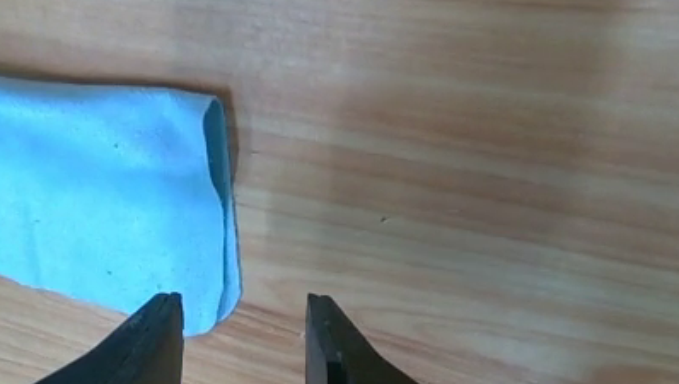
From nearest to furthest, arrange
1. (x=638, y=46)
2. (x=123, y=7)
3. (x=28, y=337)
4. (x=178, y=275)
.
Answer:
(x=638, y=46) → (x=123, y=7) → (x=178, y=275) → (x=28, y=337)

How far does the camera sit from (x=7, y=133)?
0.554ft

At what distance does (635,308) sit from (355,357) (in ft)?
0.243

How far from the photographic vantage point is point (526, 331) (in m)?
0.163

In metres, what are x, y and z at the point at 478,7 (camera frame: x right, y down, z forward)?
(0.024, -0.033, 0.134)

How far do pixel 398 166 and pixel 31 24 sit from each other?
0.089 metres

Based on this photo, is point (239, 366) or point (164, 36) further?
point (239, 366)

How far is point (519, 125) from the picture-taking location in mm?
142

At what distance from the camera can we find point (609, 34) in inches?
5.15

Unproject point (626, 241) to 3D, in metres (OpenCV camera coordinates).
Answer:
(0.055, 0.010, 0.147)

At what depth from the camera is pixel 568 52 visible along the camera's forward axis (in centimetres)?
13.4

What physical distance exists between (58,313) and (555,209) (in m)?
0.139

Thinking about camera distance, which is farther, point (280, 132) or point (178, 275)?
point (178, 275)

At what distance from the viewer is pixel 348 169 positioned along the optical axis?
0.157 metres

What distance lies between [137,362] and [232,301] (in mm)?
81

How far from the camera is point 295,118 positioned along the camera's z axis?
155mm

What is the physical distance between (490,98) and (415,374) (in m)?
0.072

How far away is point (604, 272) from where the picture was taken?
15.1cm

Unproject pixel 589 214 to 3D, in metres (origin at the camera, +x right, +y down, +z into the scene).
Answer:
(0.048, 0.004, 0.147)

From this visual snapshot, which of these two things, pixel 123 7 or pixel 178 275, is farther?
pixel 178 275

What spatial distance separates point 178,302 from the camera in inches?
5.45

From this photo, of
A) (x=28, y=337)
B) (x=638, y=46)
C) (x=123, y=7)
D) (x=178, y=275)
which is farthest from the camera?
(x=28, y=337)

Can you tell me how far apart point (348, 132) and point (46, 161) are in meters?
0.076
